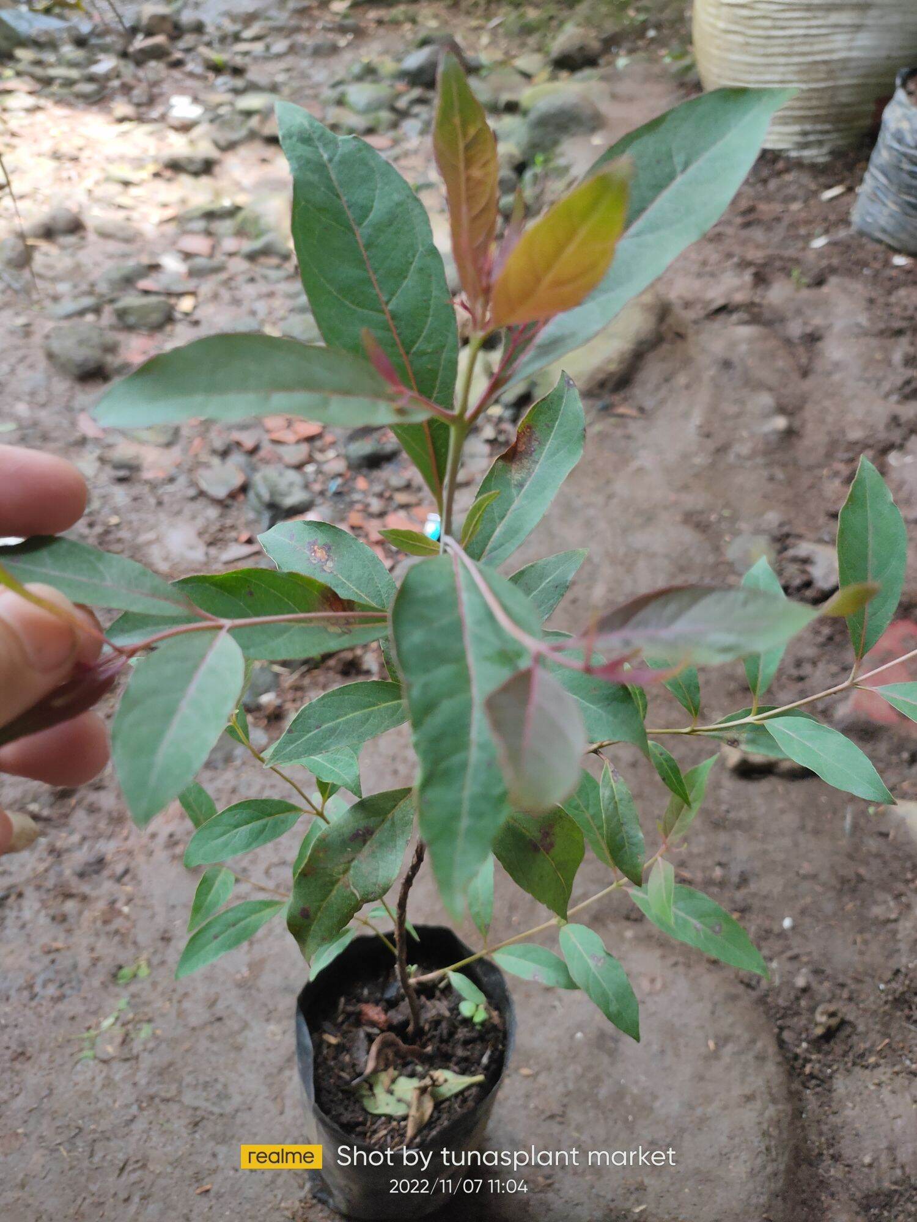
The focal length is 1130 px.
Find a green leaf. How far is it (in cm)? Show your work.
Position in the image: (371, 270)
Endpoints: (283, 101), (438, 497)
Size in pixels = sqrt((438 - 283)^2 + (497 - 101)^2) = 425 px
True size ≈ 12.2 cm
Distance from the camera = focal length * true size / size in pixels = 1130 * 12.2 / 425 = 32.4 cm
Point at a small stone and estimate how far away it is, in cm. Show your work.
Position in the image: (559, 121)
Endpoints: (524, 139), (594, 102)
Size in pixels = sqrt((594 - 524)^2 + (139 - 102)^2) = 79 px
True size ≈ 8.4 cm
Distance from the camera = focal length * true size / size in pixels = 1130 * 8.4 / 79 = 120.2 cm
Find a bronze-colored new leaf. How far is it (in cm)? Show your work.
Position in the image: (467, 177)
Endpoints: (452, 55), (479, 311)
Size in pixels = sqrt((479 - 452)^2 + (311 - 55)^2) = 257 px
True size ≈ 6.7 cm
Distance from the camera = focal length * true size / size in pixels = 1130 * 6.7 / 257 = 29.5 cm
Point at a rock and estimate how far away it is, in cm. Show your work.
Position in the image: (610, 348)
Endpoints: (537, 397), (666, 305)
Size in pixels = sqrt((666 - 537)^2 + (397 - 305)^2) = 158 px
True size ≈ 13.2 cm
Distance from the camera = focal length * true size / size in pixels = 1130 * 13.2 / 158 = 94.4 cm
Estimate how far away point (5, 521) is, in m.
0.387
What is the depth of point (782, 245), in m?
1.055
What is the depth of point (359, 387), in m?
0.290
